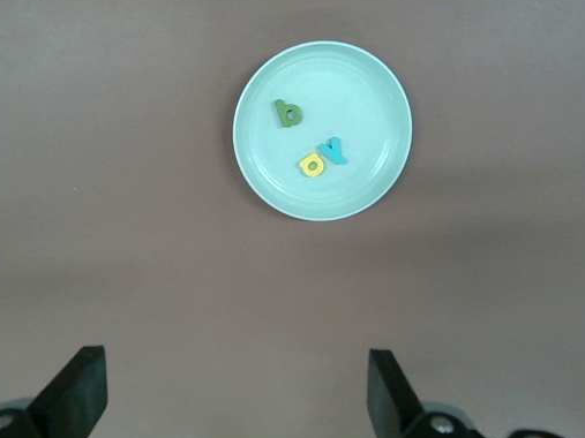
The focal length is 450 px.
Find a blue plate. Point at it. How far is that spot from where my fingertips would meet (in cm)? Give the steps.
Where the fingertips would meet: pixel (241, 359), depth ~ 16.4 cm
Blue plate: pixel (345, 93), depth ~ 50.2 cm
Forward = object depth - fingertip depth = 50.2 - 16.4 = 33.8 cm
Right of the fingertips ~ 9.5 cm
Down from the fingertips ~ -17.5 cm
Straight-line distance = sqrt(forward**2 + right**2 + down**2) = sqrt(33.8**2 + 9.5**2 + (-17.5)**2) = 39.2 cm
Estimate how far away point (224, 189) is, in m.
0.53
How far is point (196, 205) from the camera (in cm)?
53.6
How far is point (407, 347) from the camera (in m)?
0.59
